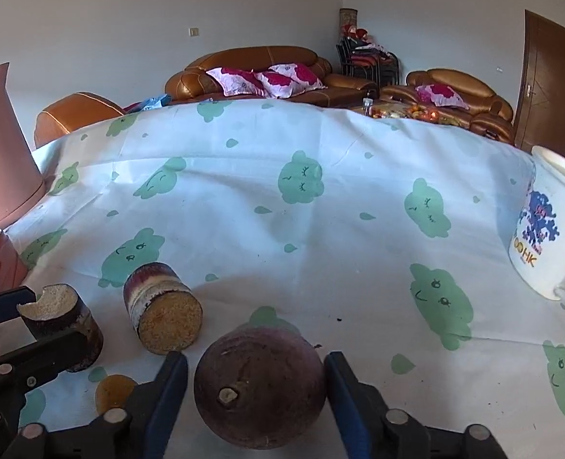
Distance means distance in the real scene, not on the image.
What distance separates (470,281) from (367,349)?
0.104 m

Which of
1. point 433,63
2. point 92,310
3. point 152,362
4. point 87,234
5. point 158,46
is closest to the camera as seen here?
point 152,362

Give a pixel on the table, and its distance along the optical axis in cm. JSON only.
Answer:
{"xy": [298, 248], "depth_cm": 20.4}

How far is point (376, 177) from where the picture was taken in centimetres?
27.1

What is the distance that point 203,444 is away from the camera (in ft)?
0.328

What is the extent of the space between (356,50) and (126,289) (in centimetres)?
410.0

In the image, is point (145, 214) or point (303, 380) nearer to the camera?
point (303, 380)

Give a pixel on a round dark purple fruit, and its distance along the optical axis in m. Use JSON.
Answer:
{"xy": [260, 385], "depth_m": 0.083}

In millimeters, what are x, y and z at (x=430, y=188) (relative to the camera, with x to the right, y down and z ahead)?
(140, -44, 258)

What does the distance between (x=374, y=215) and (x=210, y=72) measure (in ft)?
8.146

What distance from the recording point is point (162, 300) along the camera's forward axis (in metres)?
0.128

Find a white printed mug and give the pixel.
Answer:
[561, 233]

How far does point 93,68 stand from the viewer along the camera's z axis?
1.785 meters

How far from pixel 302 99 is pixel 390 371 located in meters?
2.559

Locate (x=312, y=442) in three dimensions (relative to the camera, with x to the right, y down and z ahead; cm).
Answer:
(1.5, 8.9, 10.2)

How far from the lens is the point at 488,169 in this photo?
0.249 metres

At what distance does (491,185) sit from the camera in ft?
0.800

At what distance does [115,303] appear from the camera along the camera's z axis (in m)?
0.165

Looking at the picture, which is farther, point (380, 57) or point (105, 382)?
point (380, 57)

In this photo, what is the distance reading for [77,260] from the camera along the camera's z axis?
7.89 inches
